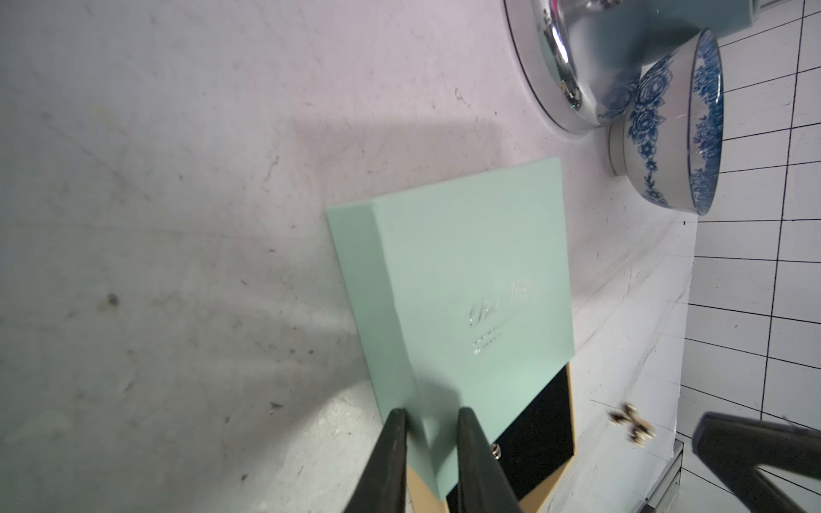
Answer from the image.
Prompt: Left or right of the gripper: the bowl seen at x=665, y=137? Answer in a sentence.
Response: With the gripper as reference, the bowl seen at x=665, y=137 sits to the right.

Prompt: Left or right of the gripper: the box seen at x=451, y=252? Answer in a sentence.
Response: With the gripper as reference, the box seen at x=451, y=252 sits to the right.

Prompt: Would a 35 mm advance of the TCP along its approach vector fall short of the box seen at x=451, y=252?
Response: No

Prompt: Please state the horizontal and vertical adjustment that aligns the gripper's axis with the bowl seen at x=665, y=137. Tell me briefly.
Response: The gripper should go 0.162 m right and 0.068 m up.

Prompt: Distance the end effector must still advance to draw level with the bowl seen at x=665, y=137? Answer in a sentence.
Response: Moving straight along its axis, the tool tip reaches the level of the bowl seen at x=665, y=137 after 0.135 m.

